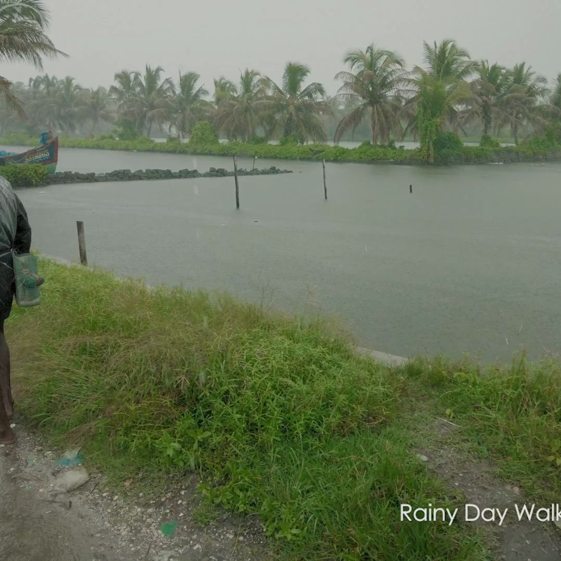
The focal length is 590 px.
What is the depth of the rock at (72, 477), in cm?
278.7
